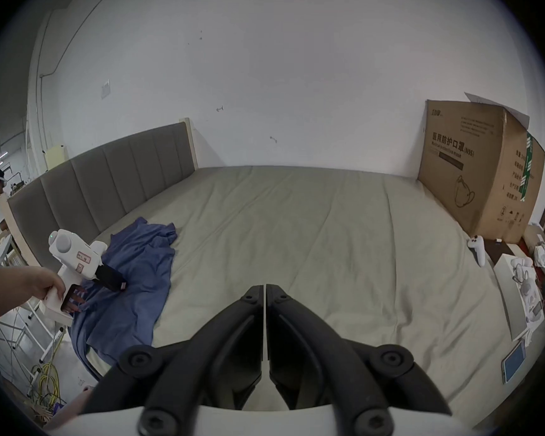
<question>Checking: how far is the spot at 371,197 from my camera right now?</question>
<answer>25.9 in</answer>
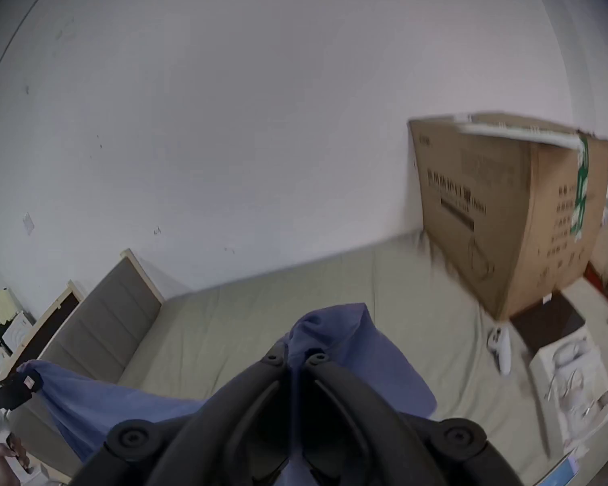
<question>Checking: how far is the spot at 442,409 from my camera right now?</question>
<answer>14.6 in</answer>
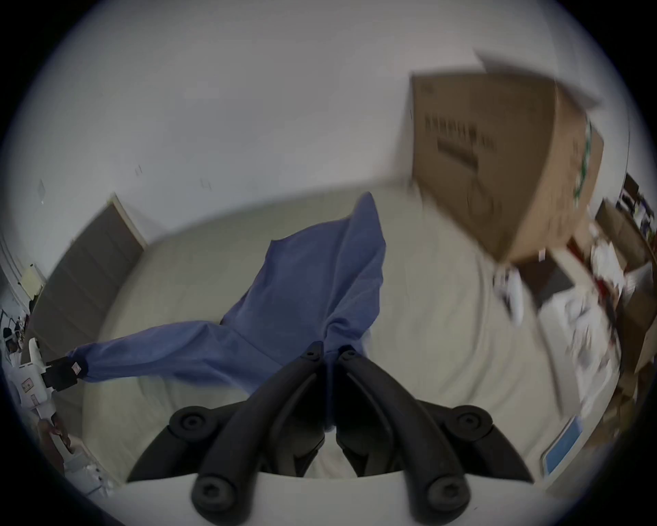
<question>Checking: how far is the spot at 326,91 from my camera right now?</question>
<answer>20.7 in</answer>
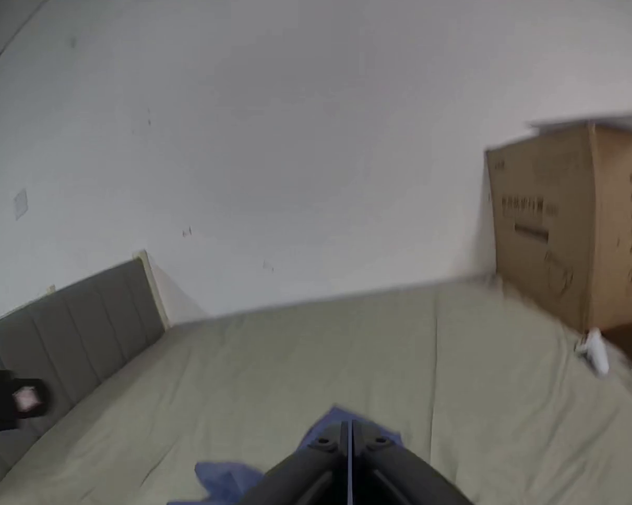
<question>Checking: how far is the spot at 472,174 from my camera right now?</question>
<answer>40.5 in</answer>
